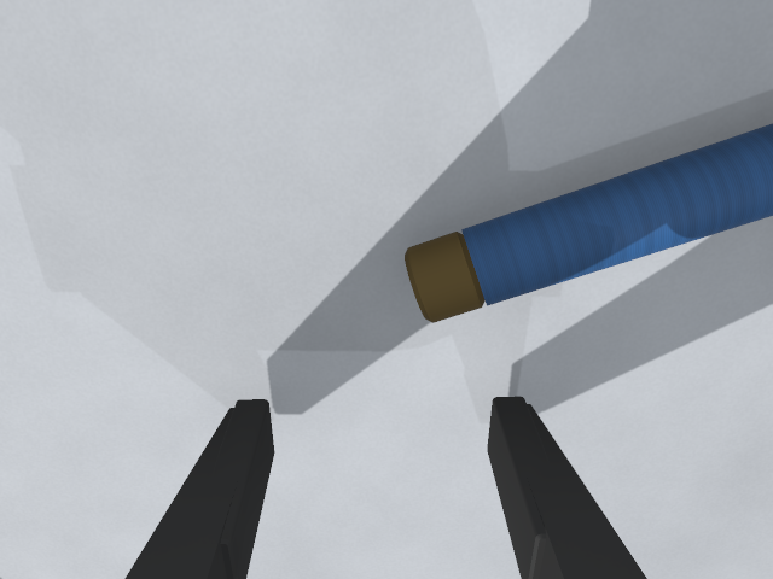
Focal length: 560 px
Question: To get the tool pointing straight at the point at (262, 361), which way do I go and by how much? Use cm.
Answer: 2.7 left / 1.3 up

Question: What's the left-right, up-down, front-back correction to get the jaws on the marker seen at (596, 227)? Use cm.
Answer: 3.7 right / 5.0 up / 0.9 back

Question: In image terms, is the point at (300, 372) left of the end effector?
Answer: yes

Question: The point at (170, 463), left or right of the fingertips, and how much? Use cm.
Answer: 5.3 left

